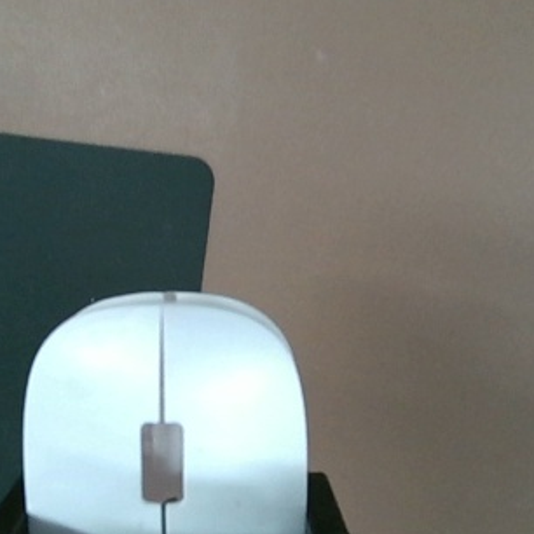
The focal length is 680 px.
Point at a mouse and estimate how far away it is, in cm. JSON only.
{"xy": [164, 412], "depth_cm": 12.9}
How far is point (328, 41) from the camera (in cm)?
28.7
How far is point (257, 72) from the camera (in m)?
0.293
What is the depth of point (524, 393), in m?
0.298
